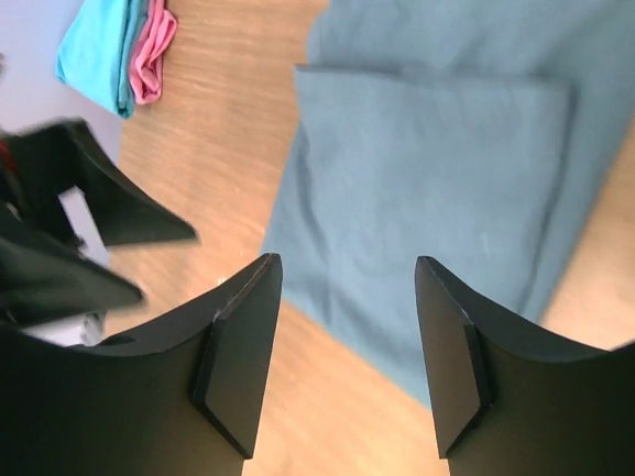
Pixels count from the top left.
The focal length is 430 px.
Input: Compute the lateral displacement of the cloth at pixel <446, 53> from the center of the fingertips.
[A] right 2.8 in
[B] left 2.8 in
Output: A
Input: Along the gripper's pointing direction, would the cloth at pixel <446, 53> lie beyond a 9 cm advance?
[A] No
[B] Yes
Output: B
